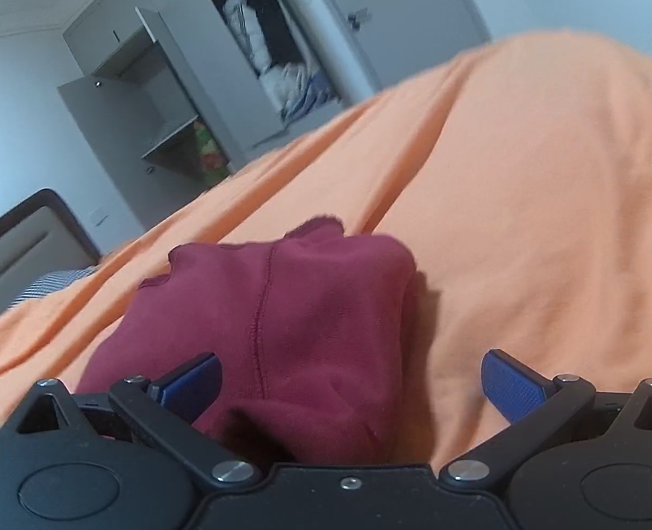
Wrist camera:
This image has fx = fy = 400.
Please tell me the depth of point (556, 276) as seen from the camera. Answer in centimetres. Approximately 16.3cm
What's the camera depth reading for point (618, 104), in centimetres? Approximately 22.9cm
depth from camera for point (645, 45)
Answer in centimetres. Approximately 117.4cm
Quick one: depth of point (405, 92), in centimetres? Approximately 60.3cm
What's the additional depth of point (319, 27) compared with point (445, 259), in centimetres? Approximately 221.5cm
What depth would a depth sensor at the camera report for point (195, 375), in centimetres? Approximately 10.8cm
